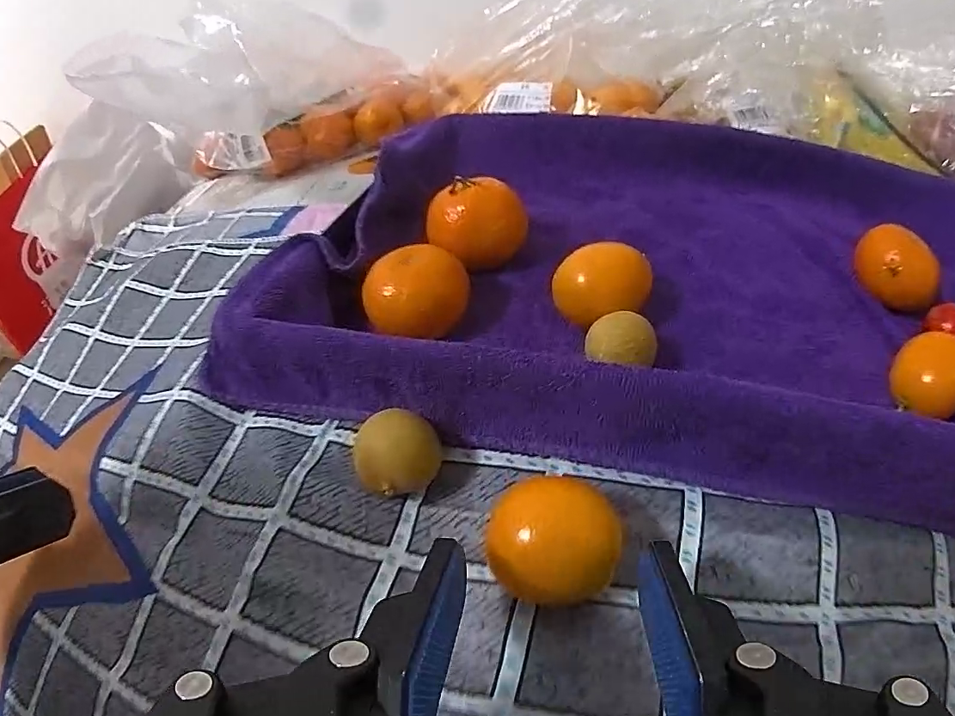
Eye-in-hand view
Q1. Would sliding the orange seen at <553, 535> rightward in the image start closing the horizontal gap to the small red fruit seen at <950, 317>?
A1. yes

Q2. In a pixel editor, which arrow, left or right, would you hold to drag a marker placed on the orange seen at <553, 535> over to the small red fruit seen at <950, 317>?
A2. right

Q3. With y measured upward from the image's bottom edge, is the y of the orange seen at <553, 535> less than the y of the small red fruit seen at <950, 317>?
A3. yes

